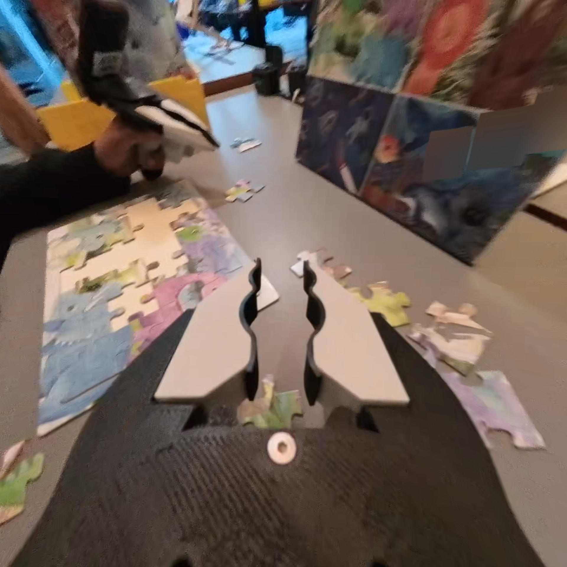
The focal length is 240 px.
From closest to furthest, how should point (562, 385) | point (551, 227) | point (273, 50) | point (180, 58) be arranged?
point (562, 385) < point (551, 227) < point (180, 58) < point (273, 50)

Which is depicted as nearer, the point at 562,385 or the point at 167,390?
the point at 167,390

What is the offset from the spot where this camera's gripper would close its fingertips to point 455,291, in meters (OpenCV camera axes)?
(0.155, 0.022, 0.062)

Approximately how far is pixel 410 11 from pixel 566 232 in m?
0.26

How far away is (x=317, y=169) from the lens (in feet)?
1.18

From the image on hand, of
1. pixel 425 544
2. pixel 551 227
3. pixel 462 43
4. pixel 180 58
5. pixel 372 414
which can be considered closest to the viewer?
pixel 425 544

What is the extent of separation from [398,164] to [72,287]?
39.2 cm

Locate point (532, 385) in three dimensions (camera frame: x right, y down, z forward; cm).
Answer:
(17.1, 7.0, 16.3)

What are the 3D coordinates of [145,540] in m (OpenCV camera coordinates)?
(-0.022, 0.042, 0.039)

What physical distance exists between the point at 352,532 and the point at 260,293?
0.20m

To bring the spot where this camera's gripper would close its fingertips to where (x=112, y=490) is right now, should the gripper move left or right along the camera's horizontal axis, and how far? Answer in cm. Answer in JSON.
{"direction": "left", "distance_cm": 3.2}

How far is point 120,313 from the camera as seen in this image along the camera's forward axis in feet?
0.79

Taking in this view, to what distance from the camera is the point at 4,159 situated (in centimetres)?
272.9

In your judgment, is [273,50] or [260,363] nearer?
[260,363]

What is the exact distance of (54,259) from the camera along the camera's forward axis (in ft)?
1.01

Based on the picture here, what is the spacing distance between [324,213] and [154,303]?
0.22 meters

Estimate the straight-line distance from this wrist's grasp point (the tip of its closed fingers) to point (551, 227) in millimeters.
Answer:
298

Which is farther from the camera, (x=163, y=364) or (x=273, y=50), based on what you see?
(x=273, y=50)

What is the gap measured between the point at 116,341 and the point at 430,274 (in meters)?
0.30

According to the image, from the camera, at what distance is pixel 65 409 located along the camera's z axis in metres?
0.19

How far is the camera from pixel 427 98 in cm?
22.1

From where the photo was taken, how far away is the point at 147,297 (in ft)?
0.82

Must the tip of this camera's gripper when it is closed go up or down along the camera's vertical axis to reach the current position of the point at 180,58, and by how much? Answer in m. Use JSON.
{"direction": "up", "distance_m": 0.415}

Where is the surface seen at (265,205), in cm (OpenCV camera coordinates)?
(-2.4, -10.9, 33.1)

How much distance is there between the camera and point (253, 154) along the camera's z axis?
17.04 inches

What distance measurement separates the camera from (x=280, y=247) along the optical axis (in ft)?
0.90

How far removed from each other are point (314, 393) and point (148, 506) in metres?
0.05
